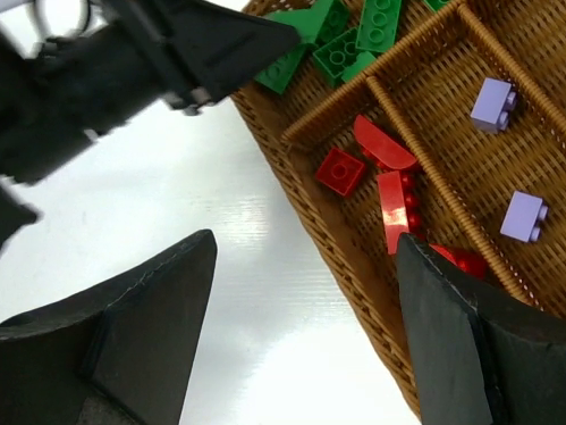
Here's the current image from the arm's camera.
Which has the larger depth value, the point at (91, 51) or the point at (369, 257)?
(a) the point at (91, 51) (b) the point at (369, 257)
(b) the point at (369, 257)
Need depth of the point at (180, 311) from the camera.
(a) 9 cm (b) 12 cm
(b) 12 cm
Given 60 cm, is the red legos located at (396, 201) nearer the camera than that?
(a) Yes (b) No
(a) Yes
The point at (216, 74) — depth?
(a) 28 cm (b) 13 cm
(a) 28 cm
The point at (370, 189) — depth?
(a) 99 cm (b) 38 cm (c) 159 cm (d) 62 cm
(b) 38 cm
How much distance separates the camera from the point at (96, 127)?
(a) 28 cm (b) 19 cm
(a) 28 cm
